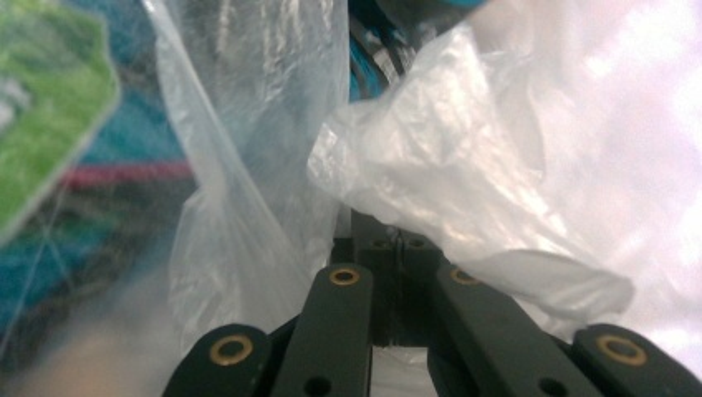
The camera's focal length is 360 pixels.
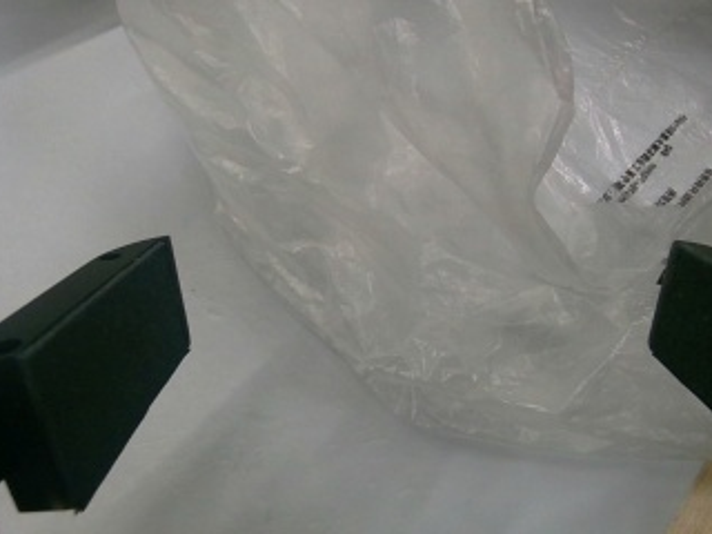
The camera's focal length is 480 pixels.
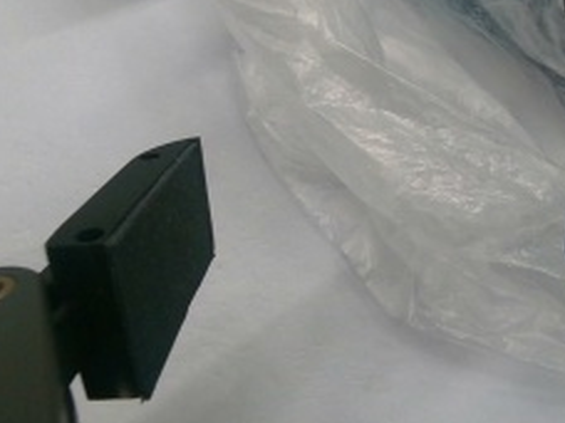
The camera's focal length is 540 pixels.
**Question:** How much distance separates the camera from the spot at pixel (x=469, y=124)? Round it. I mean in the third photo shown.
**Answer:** 0.17 metres

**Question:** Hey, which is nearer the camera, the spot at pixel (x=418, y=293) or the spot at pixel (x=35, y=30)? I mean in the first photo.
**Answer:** the spot at pixel (x=418, y=293)

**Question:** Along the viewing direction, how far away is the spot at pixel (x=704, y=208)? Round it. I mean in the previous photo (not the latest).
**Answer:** 0.16 metres

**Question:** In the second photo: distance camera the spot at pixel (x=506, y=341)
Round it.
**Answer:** 0.13 metres

